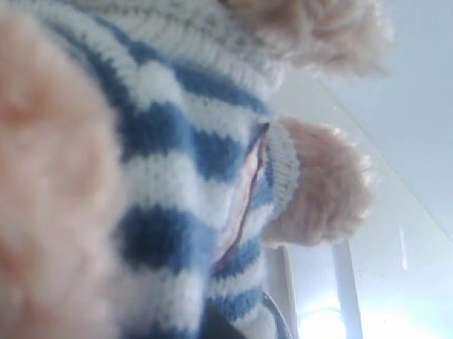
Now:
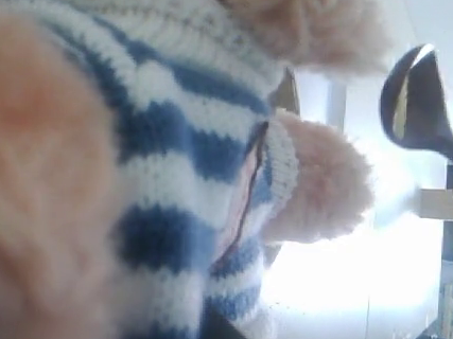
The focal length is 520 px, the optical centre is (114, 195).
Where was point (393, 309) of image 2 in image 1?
out of view
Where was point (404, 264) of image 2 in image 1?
out of view
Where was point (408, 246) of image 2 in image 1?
out of view
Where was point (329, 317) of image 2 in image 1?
out of view
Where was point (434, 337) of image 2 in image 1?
out of view
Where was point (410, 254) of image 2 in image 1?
out of view
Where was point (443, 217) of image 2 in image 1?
out of view
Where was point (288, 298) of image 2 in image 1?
out of view
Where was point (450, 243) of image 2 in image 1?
out of view
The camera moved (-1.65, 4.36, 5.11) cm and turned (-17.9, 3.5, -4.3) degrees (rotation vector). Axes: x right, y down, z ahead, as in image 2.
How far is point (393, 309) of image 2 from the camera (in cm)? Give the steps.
Match in image 1: out of view, so can't triangulate
Estimated depth ≈ 103.7 cm
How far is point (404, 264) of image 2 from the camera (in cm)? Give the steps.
Match in image 1: out of view, so can't triangulate
Estimated depth ≈ 114.2 cm
